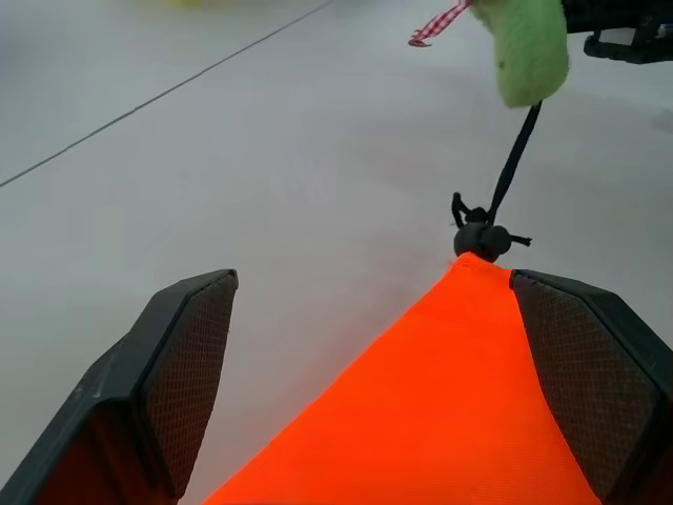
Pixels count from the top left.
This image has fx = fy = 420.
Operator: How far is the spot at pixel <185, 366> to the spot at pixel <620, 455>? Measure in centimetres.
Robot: 7.1 centimeters.
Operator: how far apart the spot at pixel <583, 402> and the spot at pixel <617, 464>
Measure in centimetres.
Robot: 1.1 centimeters.
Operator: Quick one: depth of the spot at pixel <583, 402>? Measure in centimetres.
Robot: 7.3 centimeters.
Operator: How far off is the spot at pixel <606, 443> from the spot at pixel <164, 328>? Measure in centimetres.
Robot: 7.5 centimeters.
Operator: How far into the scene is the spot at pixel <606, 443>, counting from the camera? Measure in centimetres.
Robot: 6.7 centimeters.
